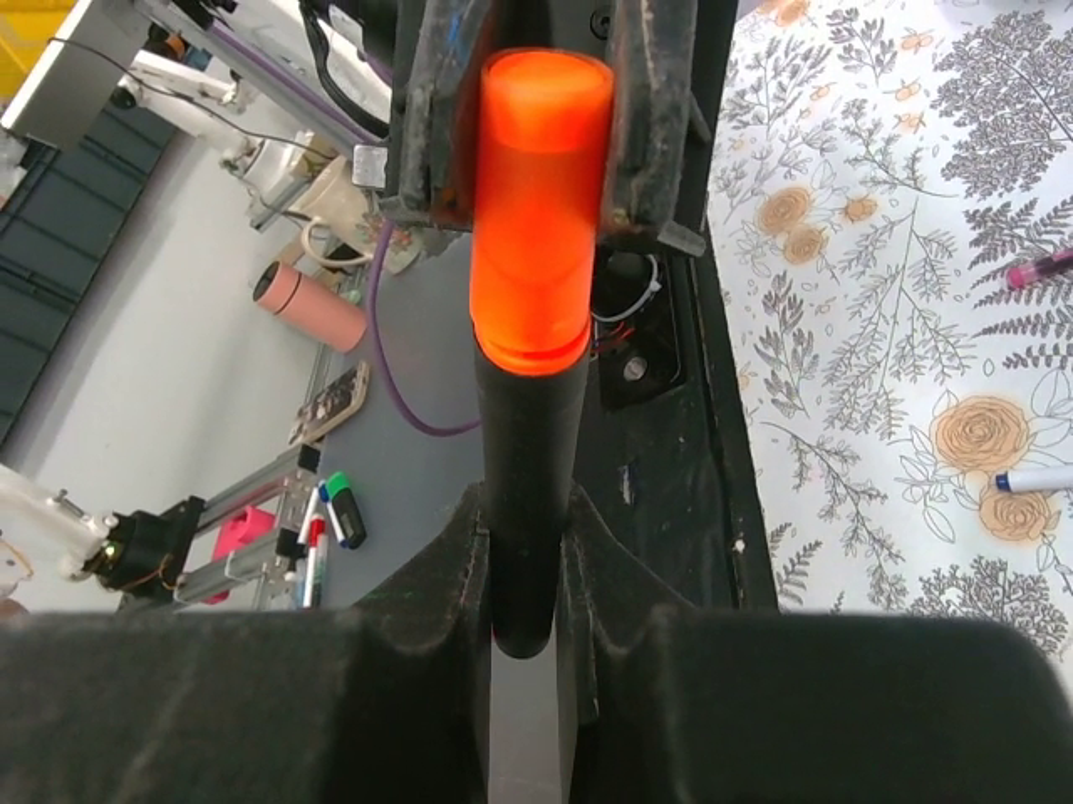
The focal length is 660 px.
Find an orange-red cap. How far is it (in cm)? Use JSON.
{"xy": [545, 99], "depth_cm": 7.2}
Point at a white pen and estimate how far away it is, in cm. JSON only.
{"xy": [1033, 478], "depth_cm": 28.4}
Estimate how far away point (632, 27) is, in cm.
7.2
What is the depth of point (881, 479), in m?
0.336
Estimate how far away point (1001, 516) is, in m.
0.293
